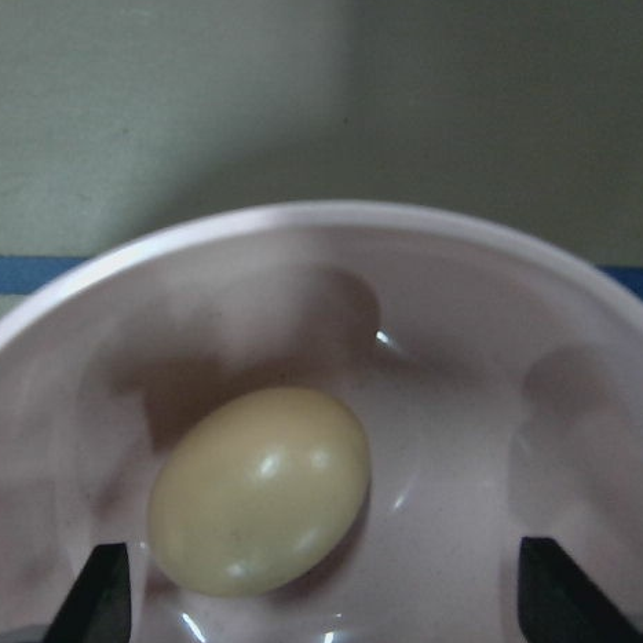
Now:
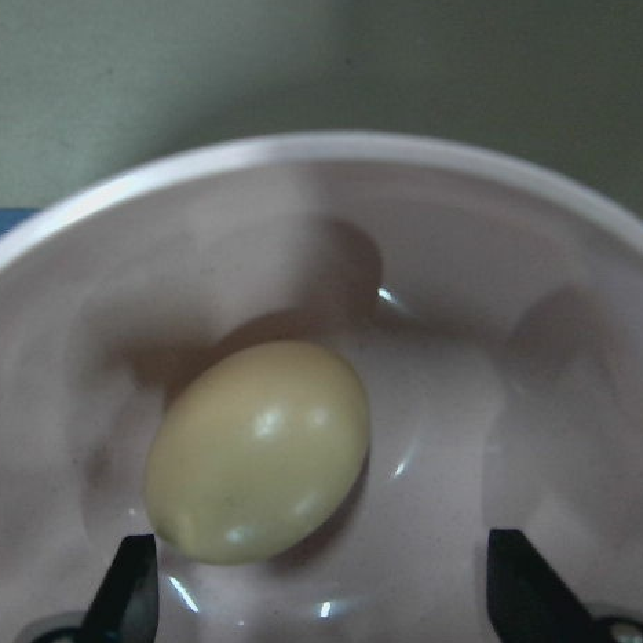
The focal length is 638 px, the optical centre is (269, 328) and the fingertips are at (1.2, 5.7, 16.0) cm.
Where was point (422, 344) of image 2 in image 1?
[419, 383]
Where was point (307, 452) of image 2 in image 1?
[308, 490]
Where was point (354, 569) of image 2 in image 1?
[356, 601]
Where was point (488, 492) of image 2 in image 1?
[488, 525]
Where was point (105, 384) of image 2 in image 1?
[114, 424]
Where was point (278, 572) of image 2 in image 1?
[283, 604]
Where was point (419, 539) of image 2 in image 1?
[420, 571]
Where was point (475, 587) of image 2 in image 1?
[476, 618]
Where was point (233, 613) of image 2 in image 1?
out of view
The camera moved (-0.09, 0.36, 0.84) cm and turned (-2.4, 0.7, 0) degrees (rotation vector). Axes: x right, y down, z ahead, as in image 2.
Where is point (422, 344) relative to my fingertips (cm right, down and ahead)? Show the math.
In image 1: (419, 383)
Lens distortion: small
Without the rotation = (419, 383) rotated by (2.4, -0.7, 0) degrees = (410, 356)
Shift in x = 410 - 422 = -12 px
Pixels from centre = 410 - 269 = 141 px
Depth = (focal length * move right - pixels from centre * move ahead) / shift = (638 * (-0.09) - 141 * 0.84) / (-12) = (-57.42 - 118.44) / (-12) = -175.86 / (-12) = 14.7 cm
Right of the camera = (x - centre x) * depth / focal length = (422 - 269) * 14.7 / 638 = 3.5 cm
Down from the camera = (y - centre y) * depth / focal length = (344 - 328) * 14.7 / 638 = 0.4 cm
Offset = (right, down, depth) - fingertips = (3.5, 0.4, 14.7) - (1.2, 5.7, 16.0) = (2.3, -5.3, -1.3) cm
Is that point where the fingertips would close? no
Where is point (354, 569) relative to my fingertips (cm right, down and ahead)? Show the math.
In image 1: (356, 601)
Lens distortion: small
Without the rotation = (356, 601) rotated by (2.4, -0.7, 0) degrees = (347, 570)
Shift in x = 347 - 354 = -7 px, too small to triangulate
Depth by eye ≈ 17.1 cm
Right of the camera = (x - centre x) * depth / focal length = (354 - 269) * 17.1 / 638 = 2.3 cm
Down from the camera = (y - centre y) * depth / focal length = (569 - 328) * 17.1 / 638 = 6.5 cm
Offset = (right, down, depth) - fingertips = (2.3, 6.5, 17.1) - (1.2, 5.7, 16.0) = (1.1, 0.8, 1.1) cm
Is that point where the fingertips would close? maybe
